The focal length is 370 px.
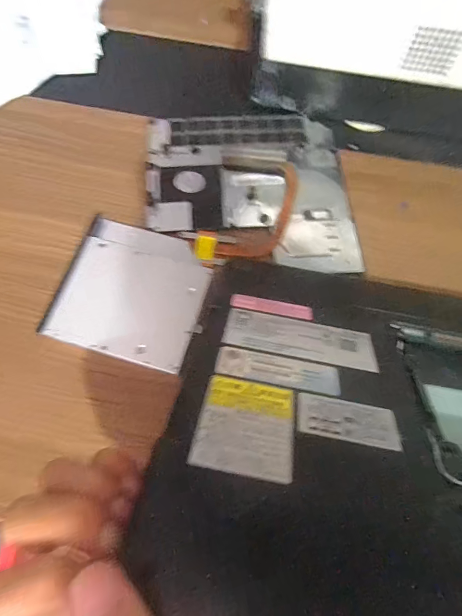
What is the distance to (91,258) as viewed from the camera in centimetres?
34.7

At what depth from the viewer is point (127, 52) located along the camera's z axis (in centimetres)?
48.5

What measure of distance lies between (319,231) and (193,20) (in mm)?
377

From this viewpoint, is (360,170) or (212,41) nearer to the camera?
(360,170)

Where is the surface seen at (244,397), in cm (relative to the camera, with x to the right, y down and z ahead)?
(0.7, 4.7, 19.4)

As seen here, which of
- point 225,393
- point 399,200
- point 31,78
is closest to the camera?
point 225,393

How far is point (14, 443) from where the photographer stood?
0.993 ft

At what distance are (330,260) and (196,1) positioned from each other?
0.449m

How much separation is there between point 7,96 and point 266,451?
0.515 meters

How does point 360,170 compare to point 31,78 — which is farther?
point 31,78

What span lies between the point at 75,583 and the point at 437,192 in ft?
1.474

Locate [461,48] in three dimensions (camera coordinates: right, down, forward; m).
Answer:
(0.177, -0.199, 0.283)

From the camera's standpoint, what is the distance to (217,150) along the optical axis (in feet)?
1.348

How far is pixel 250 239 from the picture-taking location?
0.368 metres

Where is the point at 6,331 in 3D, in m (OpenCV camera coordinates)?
(-0.203, 0.022, 0.332)

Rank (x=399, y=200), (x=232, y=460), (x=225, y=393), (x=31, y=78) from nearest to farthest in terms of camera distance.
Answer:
(x=232, y=460) → (x=225, y=393) → (x=399, y=200) → (x=31, y=78)

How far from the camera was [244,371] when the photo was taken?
0.690 feet

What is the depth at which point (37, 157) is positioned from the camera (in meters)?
0.418

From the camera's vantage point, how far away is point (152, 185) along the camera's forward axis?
0.390 meters

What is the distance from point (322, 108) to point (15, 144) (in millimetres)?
356

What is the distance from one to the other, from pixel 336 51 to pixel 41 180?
1.064 feet

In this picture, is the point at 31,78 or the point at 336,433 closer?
the point at 336,433

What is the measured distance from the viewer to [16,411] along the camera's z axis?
312 millimetres
